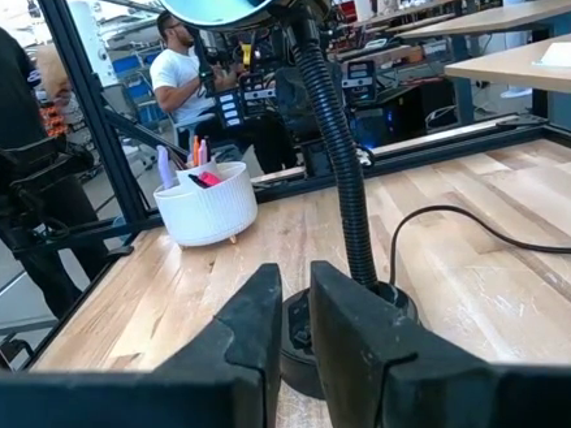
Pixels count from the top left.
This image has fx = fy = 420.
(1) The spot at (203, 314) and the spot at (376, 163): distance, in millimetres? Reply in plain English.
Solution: Going straight from the spot at (203, 314) to the spot at (376, 163) covers 445 millimetres.
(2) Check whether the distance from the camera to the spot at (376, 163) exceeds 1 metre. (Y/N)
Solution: N
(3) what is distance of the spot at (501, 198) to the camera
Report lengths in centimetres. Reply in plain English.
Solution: The range from the camera to the spot at (501, 198) is 55.4 centimetres.
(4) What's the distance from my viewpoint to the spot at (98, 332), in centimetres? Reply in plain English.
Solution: The distance from the camera to the spot at (98, 332) is 48.0 centimetres.
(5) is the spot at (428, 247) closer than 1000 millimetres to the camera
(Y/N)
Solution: Y
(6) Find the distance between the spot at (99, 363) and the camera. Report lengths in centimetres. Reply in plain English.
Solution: In this image, the depth of the spot at (99, 363) is roughly 42.0 centimetres.
